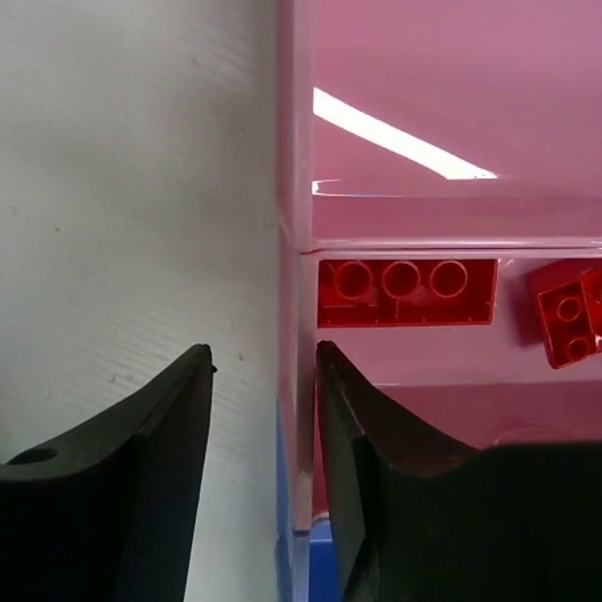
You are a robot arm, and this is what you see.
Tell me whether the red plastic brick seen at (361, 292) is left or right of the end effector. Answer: Right
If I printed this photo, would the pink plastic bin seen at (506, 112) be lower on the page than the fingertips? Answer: No
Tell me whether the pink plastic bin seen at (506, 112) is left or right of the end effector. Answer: Right
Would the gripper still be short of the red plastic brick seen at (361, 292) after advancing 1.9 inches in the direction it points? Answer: No
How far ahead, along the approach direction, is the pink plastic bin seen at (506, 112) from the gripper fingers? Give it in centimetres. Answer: Approximately 8.5 centimetres
